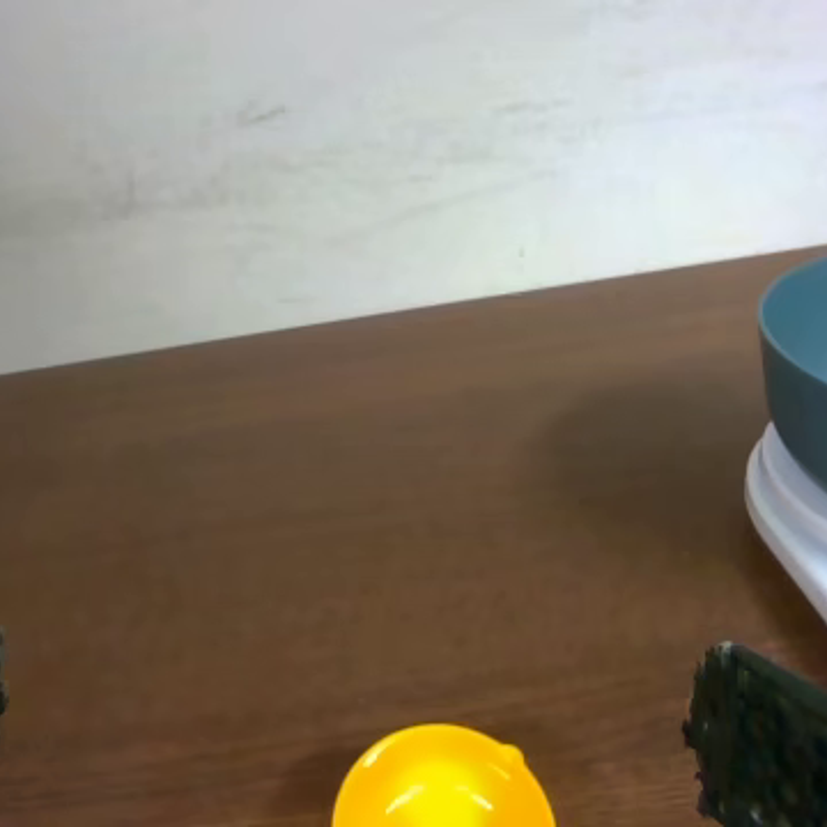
planar end effector move to the yellow scoop	0.026 m to the right, 0.139 m down
fingers to the yellow scoop forward along the tool axis	0.094 m
